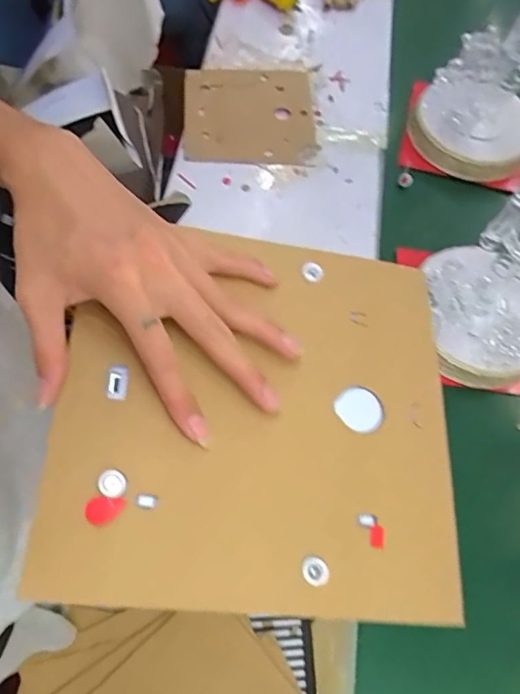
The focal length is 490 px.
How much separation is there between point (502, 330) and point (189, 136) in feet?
1.920

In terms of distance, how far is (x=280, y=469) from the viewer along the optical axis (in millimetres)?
263

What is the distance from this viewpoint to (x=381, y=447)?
0.924ft

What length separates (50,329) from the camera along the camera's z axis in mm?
246

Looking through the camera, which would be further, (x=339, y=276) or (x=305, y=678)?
(x=305, y=678)

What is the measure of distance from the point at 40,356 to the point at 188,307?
0.079 metres

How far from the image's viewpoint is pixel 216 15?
1069 mm

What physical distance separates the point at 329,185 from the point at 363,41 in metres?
0.381

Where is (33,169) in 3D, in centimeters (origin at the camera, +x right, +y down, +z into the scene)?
(-11.7, -9.1, 25.6)

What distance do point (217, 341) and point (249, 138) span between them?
0.708m

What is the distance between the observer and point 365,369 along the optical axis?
29.8 cm

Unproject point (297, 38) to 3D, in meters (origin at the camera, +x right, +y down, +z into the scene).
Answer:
(0.070, -0.611, 1.037)

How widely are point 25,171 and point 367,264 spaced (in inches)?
8.31

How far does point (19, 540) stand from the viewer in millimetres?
359

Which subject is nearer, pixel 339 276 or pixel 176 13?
pixel 339 276

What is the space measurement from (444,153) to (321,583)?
82.2 centimetres

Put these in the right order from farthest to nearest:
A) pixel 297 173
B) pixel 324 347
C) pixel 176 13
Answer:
1. pixel 176 13
2. pixel 297 173
3. pixel 324 347

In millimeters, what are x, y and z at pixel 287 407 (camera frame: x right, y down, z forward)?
(15, 34, 272)

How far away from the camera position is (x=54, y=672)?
1.532ft

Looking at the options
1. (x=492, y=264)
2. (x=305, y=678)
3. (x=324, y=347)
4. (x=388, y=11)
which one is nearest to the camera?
(x=324, y=347)

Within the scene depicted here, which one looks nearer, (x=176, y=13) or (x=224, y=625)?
(x=224, y=625)

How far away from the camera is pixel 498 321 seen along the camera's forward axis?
2.122 ft

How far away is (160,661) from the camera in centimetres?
50.0
